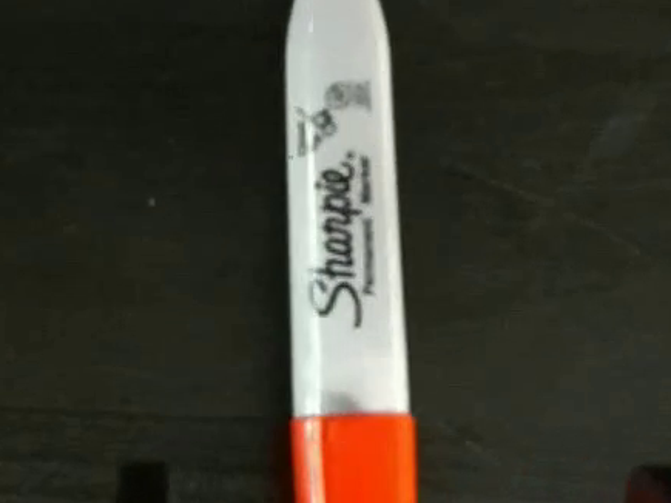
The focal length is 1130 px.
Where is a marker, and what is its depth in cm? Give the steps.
Pixel: (344, 247)
Opposite edges: (292, 334), (403, 331)
Apparent size = √((403 − 292)² + (334 − 331)²) = 111 px
Actual size ≈ 2.1 cm
Depth = focal length × actual size / apparent size = 1130 × 2.1 / 111 = 21.4 cm
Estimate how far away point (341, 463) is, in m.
0.209
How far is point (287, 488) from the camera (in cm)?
22.1
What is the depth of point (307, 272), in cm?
21.6
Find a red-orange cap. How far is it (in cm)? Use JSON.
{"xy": [350, 448], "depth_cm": 20.9}
